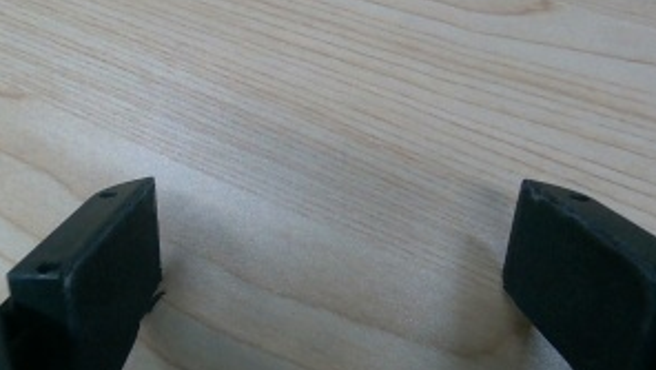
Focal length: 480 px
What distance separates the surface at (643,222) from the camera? 11.8 centimetres
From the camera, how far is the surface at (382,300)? 10.5 centimetres
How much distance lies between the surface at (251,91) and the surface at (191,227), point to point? 4.1 centimetres
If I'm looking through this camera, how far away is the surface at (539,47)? 14.2 centimetres
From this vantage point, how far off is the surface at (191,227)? 10.9 centimetres
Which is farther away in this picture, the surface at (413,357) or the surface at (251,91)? the surface at (251,91)
